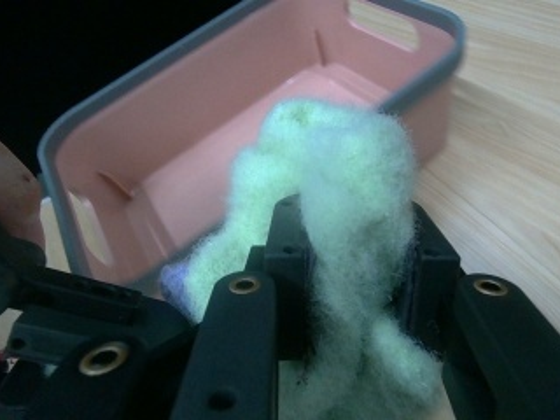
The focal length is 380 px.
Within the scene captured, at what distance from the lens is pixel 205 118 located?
0.363 metres

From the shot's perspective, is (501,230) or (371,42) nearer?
(501,230)

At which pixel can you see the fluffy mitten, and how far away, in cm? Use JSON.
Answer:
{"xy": [331, 167], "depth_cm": 7.9}

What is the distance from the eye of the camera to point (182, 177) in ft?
1.166

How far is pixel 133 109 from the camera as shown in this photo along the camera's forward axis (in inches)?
12.80

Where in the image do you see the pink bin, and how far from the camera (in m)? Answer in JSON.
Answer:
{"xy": [202, 147], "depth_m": 0.371}

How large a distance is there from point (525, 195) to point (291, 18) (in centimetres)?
25.1

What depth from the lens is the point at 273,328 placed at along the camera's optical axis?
2.29 inches

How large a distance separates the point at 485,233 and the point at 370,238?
19.5 cm

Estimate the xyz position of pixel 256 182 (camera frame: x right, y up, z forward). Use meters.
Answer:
(-0.006, 0.007, 0.094)

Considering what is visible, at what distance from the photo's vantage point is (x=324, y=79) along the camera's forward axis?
371mm

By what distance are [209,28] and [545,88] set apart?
0.276 meters

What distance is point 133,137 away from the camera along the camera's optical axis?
1.111 ft

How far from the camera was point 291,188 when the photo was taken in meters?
0.090

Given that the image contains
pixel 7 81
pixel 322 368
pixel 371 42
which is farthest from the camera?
pixel 7 81

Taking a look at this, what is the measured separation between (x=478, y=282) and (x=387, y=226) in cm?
2.0

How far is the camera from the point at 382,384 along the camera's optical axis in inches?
2.79

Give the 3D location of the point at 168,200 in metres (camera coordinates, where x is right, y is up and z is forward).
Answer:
(-0.098, 0.009, 0.345)

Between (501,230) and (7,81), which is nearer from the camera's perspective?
(501,230)
